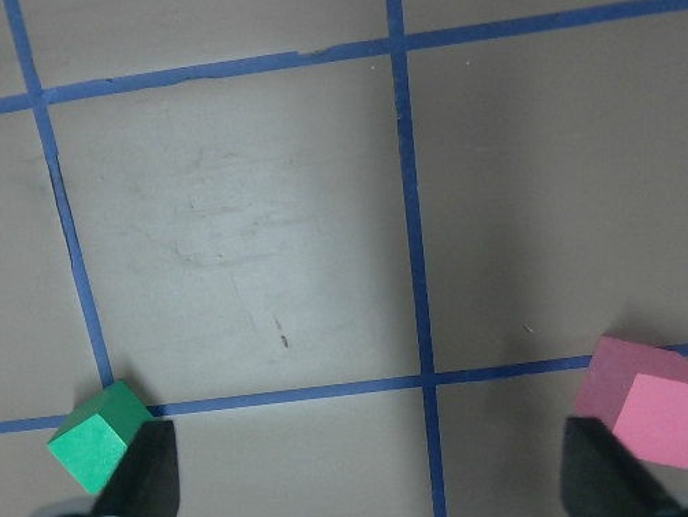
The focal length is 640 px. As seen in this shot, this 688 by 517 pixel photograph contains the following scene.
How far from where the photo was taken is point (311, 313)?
46.2 cm

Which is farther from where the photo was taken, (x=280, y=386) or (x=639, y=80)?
(x=280, y=386)

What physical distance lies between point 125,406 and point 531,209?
1.045ft

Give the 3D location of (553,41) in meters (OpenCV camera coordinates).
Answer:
(0.132, -0.137, 0.412)

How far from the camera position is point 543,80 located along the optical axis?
0.418m

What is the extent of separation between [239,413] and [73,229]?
0.181 metres

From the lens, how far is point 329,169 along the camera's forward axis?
433mm

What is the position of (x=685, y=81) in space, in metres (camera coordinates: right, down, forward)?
(0.219, -0.113, 0.419)

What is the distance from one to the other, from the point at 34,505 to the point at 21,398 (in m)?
0.097

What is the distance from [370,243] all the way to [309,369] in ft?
0.350

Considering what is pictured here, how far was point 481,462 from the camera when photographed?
0.498 metres

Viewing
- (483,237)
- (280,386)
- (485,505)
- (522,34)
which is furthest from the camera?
(485,505)

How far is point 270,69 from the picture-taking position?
1.360 ft

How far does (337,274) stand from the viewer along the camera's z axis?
0.454 metres

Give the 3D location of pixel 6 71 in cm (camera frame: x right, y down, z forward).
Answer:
(-22.1, -12.2, 41.3)

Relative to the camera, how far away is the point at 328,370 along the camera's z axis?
474 mm

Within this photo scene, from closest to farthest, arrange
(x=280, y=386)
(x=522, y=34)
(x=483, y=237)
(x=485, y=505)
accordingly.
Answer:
(x=522, y=34)
(x=483, y=237)
(x=280, y=386)
(x=485, y=505)

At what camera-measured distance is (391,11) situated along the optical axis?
406 millimetres

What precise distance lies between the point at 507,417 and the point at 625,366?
0.322 feet

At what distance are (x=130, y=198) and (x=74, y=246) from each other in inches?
2.17

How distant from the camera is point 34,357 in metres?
0.470

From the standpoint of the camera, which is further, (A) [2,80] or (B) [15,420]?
(B) [15,420]

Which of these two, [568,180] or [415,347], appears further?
[415,347]
